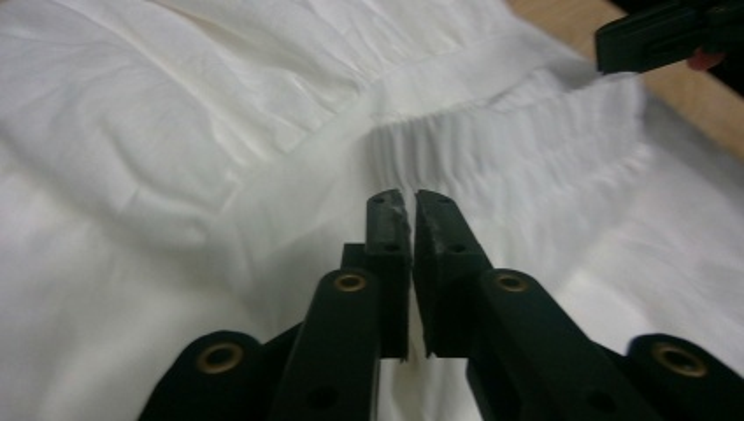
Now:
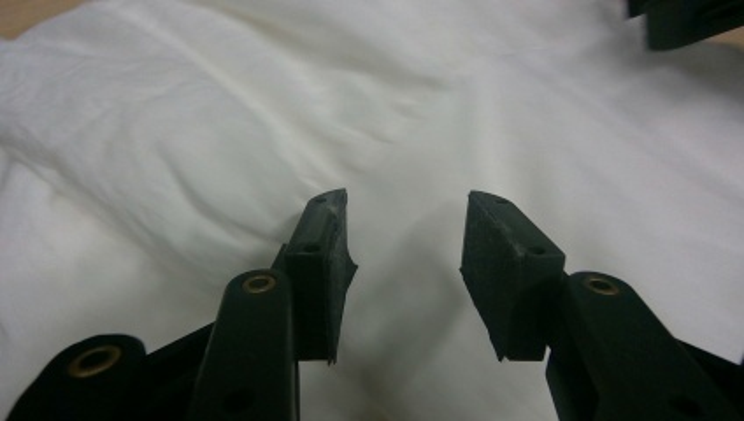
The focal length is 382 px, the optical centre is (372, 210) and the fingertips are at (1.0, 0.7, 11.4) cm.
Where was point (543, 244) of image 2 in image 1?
[465, 242]
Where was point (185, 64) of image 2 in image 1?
[127, 50]
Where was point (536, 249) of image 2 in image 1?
[455, 247]
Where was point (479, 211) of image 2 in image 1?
[420, 209]
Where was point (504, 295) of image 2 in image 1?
[430, 293]
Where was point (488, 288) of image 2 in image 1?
[423, 287]
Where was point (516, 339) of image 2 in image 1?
[442, 337]
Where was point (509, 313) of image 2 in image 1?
[432, 311]
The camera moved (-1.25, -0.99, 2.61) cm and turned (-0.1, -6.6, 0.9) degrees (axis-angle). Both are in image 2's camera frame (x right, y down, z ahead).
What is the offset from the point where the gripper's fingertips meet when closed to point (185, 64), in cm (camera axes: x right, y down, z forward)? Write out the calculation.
Same point in image 1: (127, 50)
Lens distortion: small
Corrected for the turn = (127, 50) rotated by (0.1, 6.6, -0.9) degrees = (183, 63)
Disparity in x = 183 - 185 = -2 px, too small to triangulate
Estimated depth ≈ 21.4 cm
Right of the camera ≈ -10.6 cm
Down from the camera ≈ -8.3 cm
Offset = (right, down, depth) - fingertips = (-10.6, -8.3, 21.4) - (1.0, 0.7, 11.4) = (-11.6, -9.0, 10.0) cm
Between the fingers? no
